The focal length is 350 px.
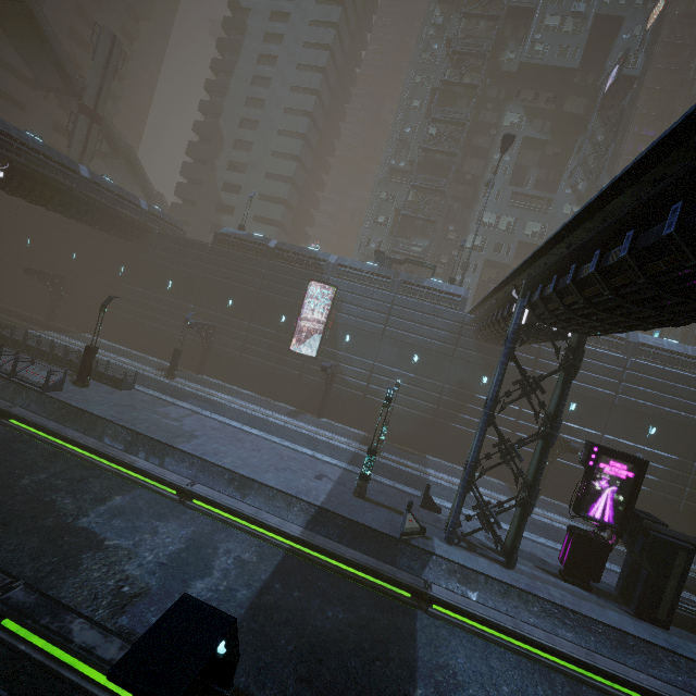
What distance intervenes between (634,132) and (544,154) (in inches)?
1214

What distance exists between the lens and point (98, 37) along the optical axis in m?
34.8

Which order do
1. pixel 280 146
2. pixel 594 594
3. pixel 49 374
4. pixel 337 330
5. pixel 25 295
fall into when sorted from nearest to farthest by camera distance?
1. pixel 594 594
2. pixel 49 374
3. pixel 337 330
4. pixel 25 295
5. pixel 280 146

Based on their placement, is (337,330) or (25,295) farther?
(25,295)

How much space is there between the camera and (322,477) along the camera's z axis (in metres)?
18.0

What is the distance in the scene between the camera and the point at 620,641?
12656 millimetres

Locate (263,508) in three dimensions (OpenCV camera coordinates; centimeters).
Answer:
(-364, 692, 1502)

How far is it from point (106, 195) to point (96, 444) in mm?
23334

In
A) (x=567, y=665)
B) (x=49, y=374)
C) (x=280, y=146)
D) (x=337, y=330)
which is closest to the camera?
(x=567, y=665)

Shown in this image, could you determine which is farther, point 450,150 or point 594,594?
point 450,150

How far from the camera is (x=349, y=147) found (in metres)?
75.2

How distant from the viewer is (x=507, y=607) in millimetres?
13156

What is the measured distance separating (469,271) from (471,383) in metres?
18.9

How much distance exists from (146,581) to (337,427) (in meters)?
19.1

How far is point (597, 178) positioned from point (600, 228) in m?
40.1

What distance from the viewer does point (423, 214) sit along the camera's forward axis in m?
41.6

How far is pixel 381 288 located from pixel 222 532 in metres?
22.2

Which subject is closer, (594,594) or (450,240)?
(594,594)

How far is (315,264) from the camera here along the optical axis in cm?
3105

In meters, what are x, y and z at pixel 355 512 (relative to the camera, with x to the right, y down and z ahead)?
(0.31, 7.32, 15.46)

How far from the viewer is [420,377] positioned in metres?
28.7

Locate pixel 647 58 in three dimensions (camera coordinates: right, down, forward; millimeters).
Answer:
(33361, -32271, 38750)

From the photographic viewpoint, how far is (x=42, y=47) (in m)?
32.6
